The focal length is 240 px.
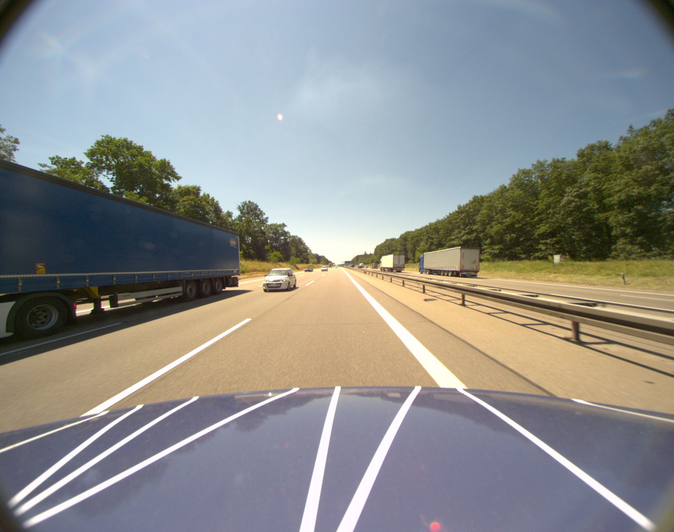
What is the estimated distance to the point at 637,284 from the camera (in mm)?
18566

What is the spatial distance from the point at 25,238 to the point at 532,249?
63.1 m

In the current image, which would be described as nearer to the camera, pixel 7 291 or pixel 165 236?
pixel 7 291

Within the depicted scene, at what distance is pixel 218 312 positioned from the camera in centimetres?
885

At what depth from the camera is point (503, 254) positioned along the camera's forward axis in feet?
179

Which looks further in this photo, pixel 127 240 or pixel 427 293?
pixel 427 293

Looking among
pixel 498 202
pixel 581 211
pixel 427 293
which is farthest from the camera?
pixel 498 202

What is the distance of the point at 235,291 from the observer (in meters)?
16.7

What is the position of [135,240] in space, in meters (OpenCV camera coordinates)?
(-7.08, -0.98, 8.25)

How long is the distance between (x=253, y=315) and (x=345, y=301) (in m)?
4.18

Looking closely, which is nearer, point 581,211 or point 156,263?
point 156,263

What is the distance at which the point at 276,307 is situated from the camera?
9.60 metres

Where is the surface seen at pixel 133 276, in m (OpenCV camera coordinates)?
(-7.03, 0.26, 8.14)

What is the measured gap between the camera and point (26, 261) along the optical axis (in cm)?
535

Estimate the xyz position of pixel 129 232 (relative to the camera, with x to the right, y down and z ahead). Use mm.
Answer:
(-7099, -1231, 8057)

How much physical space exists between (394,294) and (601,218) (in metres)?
42.5

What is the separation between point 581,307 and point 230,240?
17897mm

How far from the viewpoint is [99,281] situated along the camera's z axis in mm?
6985

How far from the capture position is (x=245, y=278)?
35.1m

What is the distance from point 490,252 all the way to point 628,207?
22.1 m

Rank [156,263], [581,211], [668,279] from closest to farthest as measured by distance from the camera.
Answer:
1. [156,263]
2. [668,279]
3. [581,211]

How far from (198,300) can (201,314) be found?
15.2 feet

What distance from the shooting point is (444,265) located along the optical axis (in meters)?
35.8
